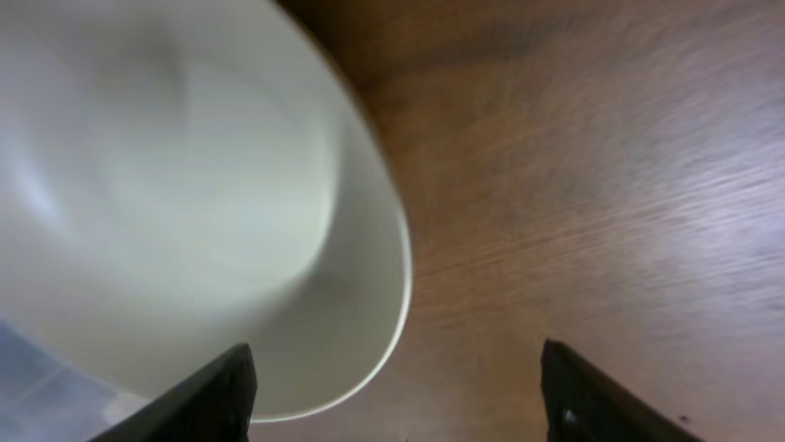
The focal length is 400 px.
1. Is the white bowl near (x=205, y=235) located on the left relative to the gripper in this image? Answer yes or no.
Yes
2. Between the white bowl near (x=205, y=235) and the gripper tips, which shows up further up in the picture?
The white bowl near (x=205, y=235)
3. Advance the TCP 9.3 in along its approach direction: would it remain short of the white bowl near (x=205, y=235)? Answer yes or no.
No
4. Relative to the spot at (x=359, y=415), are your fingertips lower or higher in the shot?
Higher
